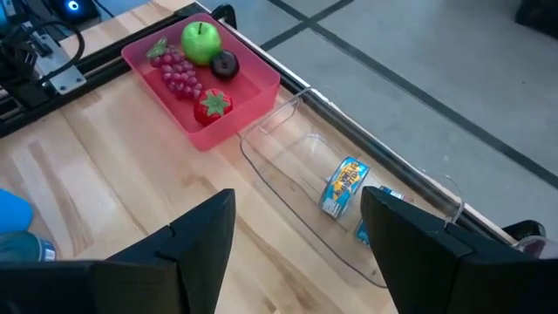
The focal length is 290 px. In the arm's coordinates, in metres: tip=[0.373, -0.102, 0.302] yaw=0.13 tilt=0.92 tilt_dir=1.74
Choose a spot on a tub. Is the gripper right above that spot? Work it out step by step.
Tub: pixel (288, 166)
Going straight down, the gripper lands at: (296, 295)
Gap right in the image: about -0.009 m
Gap up in the image: about 0.193 m
Image right, in the arm's axes = (cos(yaw), sin(yaw)) = (cos(0.13), sin(0.13)) = (0.992, 0.130)
Image up, in the arm's axes = (-sin(yaw), cos(yaw)) = (-0.130, 0.992)
Move = gap right * image right + gap up * image up = -0.009 * (0.992, 0.130) + 0.193 * (-0.130, 0.992) = (-0.034, 0.190) m
Target = tip + move = (0.373, -0.102) + (-0.034, 0.190) = (0.339, 0.088) m
Length of the move = sqrt((-0.034)^2 + 0.190^2) = 0.193 m
Lined up (within 0.02 m)? 0.193 >= 0.02, so no
